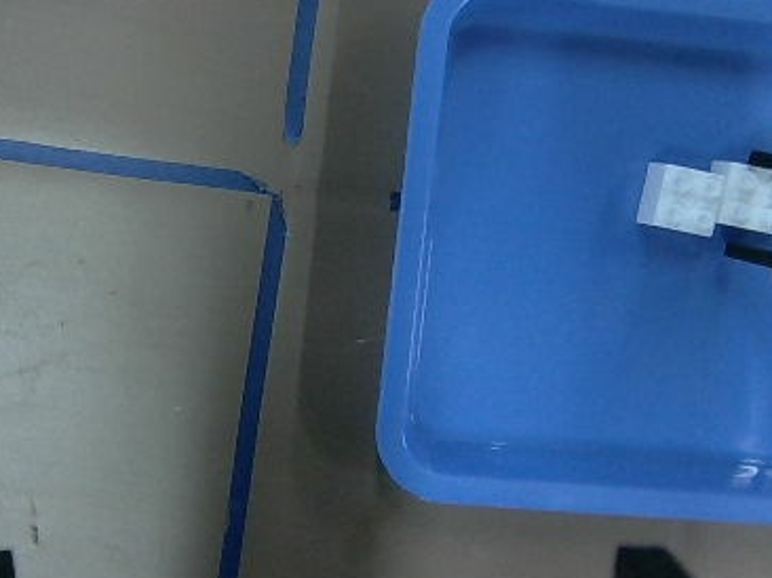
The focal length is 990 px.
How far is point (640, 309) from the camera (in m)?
0.50
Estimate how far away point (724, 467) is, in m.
0.50
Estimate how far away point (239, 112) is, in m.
0.48
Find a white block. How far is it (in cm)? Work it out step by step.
Position in the image: (682, 199)
Edge pixels: (644, 191), (718, 207)
Apparent size = sqrt((718 - 644)^2 + (207 - 191)^2) = 76 px
Physical size: about 3.5 cm
Distance = focal length * physical size / apparent size = 990 * 3.5 / 76 = 45.6 cm
